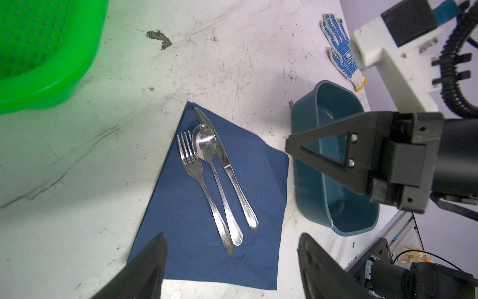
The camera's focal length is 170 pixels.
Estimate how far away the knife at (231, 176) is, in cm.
24.0
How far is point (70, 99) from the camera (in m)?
0.178
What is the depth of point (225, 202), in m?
0.238
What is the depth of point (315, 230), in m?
0.318
